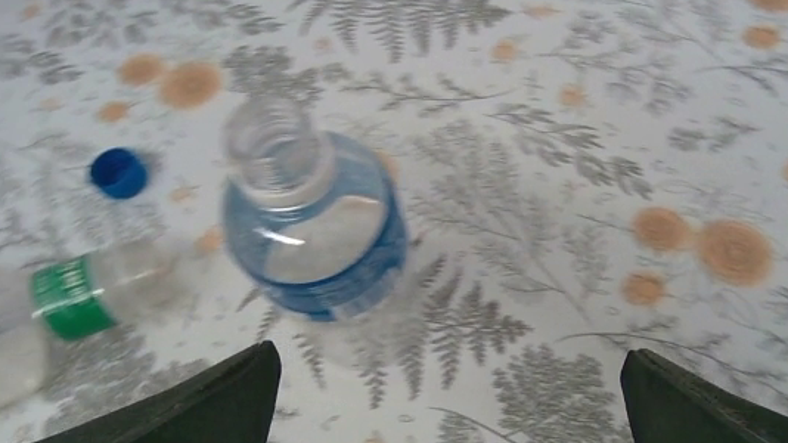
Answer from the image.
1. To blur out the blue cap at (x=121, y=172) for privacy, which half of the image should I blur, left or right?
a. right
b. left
b
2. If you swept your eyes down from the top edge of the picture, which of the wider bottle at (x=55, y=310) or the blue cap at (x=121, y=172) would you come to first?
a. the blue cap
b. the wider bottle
a
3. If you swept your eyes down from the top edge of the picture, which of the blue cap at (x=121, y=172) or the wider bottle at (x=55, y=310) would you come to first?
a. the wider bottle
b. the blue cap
b
